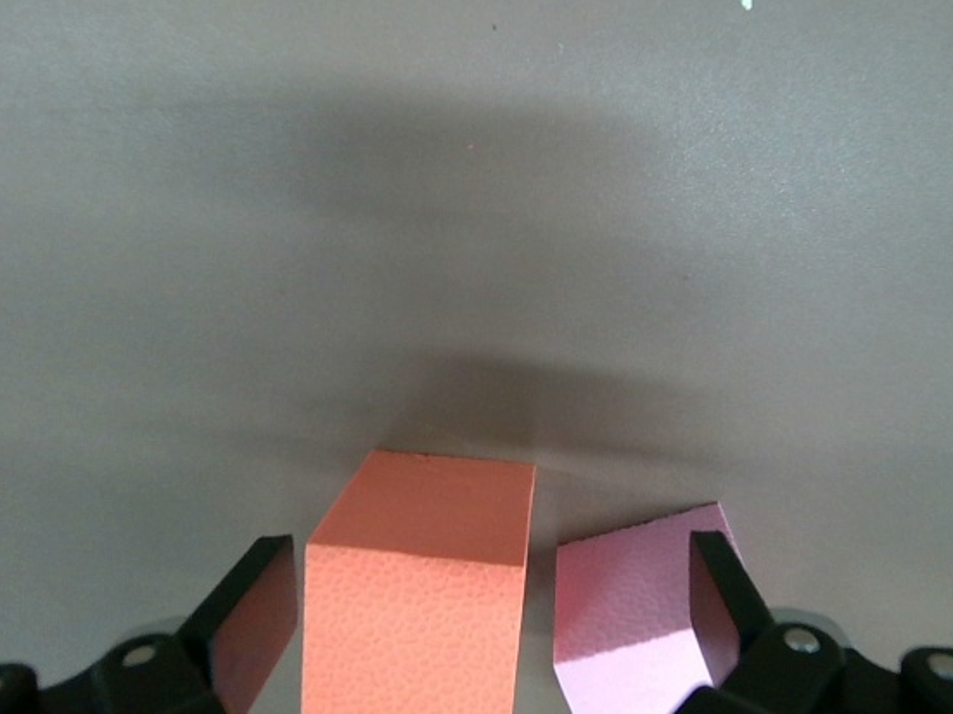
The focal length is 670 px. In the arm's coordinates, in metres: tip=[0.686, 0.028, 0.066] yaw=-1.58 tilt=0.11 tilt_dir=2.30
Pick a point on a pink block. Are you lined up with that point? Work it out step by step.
Pink block: at (637, 611)
Spot straight below the gripper: (518, 442)
Error right in the image: about 0.038 m
Error up in the image: about -0.037 m
Image right, in the arm's axes = (cos(yaw), sin(yaw)) = (cos(-1.58), sin(-1.58)) = (-0.009, -1.000)
Image up, in the arm's axes = (-sin(yaw), cos(yaw)) = (1.000, -0.009)
Move = error right * image right + error up * image up = 0.038 * (-0.009, -1.000) + (-0.037) * (1.000, -0.009) = (-0.037, -0.038) m
Goal = tip + move = (0.686, 0.028) + (-0.037, -0.038) = (0.649, -0.010) m
Length of the move = sqrt((-0.037)^2 + (-0.038)^2) = 0.053 m
Lined up (within 0.02 m)? 0.053 >= 0.02, so no
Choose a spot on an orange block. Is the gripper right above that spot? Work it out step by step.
Orange block: at (421, 586)
Spot straight below the gripper: (518, 442)
Error right in the image: about -0.021 m
Error up in the image: about -0.017 m
Image right, in the arm's axes = (cos(yaw), sin(yaw)) = (cos(-1.58), sin(-1.58)) = (-0.009, -1.000)
Image up, in the arm's axes = (-sin(yaw), cos(yaw)) = (1.000, -0.009)
Move = error right * image right + error up * image up = -0.021 * (-0.009, -1.000) + (-0.017) * (1.000, -0.009) = (-0.017, 0.021) m
Goal = tip + move = (0.686, 0.028) + (-0.017, 0.021) = (0.669, 0.049) m
Length of the move = sqrt((-0.017)^2 + 0.021^2) = 0.027 m
Lined up (within 0.02 m)? 0.027 >= 0.02, so no
